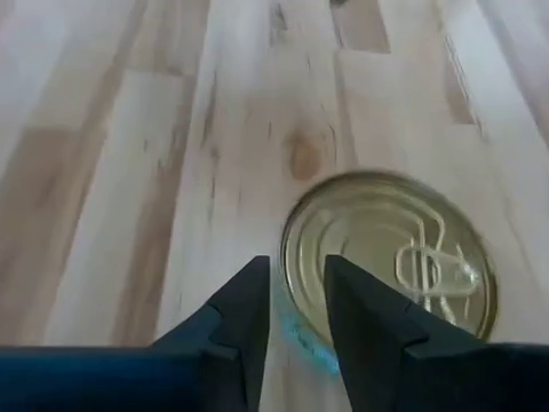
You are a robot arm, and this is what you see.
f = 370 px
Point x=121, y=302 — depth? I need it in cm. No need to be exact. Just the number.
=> 16
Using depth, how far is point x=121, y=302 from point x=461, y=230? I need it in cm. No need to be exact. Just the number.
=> 16
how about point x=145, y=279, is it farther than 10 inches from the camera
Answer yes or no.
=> No
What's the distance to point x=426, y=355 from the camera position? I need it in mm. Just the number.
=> 54
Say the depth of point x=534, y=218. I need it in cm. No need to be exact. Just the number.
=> 20
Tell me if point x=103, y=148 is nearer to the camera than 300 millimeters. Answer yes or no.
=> Yes
